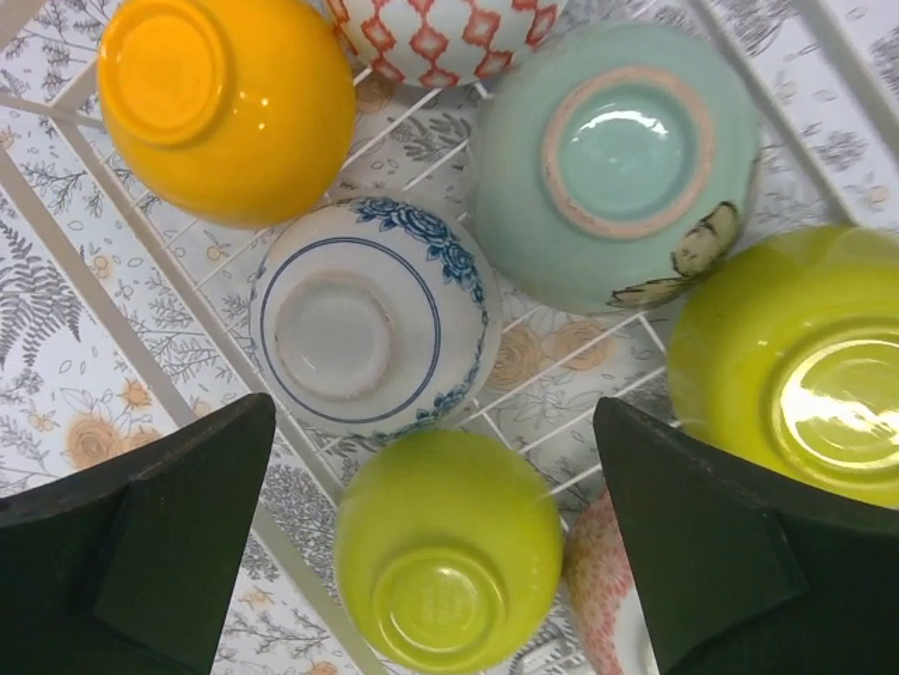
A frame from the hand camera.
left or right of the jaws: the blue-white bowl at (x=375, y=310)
For the blue-white bowl at (x=375, y=310), it's left.
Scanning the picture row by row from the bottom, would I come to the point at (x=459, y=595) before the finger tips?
Yes.
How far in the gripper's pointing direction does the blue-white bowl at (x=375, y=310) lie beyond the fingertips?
2.2 inches forward.
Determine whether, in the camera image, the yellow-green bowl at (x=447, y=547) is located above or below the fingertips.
The yellow-green bowl at (x=447, y=547) appears below the fingertips in the camera image.
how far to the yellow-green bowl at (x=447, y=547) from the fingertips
3.4 inches.
